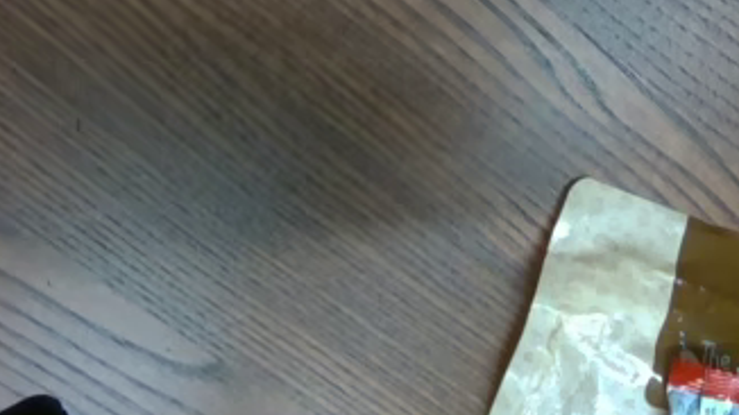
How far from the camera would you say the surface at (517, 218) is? about 0.243 meters
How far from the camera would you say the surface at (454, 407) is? about 0.266 meters
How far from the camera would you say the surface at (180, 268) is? about 0.254 meters
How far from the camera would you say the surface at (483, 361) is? about 0.260 meters
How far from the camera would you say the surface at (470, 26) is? about 0.225 meters
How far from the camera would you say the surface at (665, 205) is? about 0.240 meters
